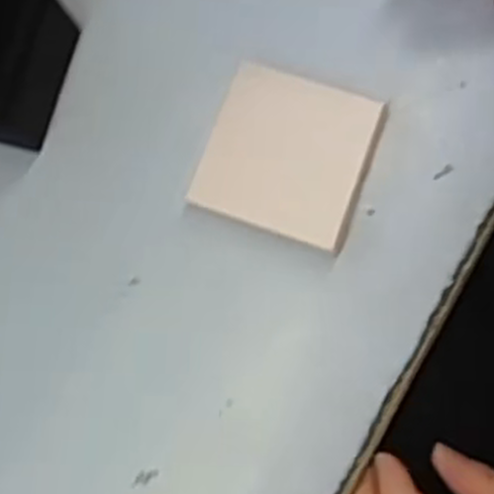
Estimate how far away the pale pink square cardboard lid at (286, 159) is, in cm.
38.5
